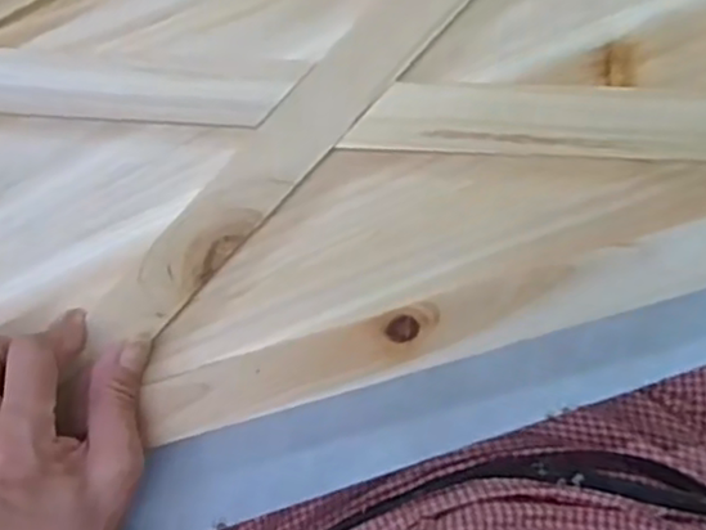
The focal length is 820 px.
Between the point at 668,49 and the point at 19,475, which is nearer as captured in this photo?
the point at 19,475

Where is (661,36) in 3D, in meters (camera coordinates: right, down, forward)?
(0.117, -0.089, 0.364)

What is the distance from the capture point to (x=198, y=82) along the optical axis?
1.146 ft

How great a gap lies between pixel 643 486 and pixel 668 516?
0.053 feet

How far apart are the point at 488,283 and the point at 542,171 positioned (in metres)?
0.049

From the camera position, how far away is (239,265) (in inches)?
13.76

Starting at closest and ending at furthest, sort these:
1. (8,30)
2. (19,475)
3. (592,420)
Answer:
(19,475) → (8,30) → (592,420)

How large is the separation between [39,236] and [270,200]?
104 millimetres

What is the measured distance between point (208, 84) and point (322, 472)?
0.177m

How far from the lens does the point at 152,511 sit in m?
0.359

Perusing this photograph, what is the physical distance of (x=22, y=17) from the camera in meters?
0.340

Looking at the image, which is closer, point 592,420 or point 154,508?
point 154,508

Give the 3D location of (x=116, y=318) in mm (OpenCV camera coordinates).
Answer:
(-104, 23, 344)

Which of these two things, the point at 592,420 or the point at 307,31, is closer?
the point at 307,31

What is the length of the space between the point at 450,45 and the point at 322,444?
17.5cm

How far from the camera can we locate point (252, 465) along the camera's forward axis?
361 mm

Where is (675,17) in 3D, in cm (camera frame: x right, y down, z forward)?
(12.1, -9.6, 36.3)

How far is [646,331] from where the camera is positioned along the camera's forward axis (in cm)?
38.3

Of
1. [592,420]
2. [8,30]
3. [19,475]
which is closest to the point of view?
[19,475]

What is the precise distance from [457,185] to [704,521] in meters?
0.170

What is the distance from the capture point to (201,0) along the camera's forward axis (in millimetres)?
348

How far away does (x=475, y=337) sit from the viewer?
1.147ft

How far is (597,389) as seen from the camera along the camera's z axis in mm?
378
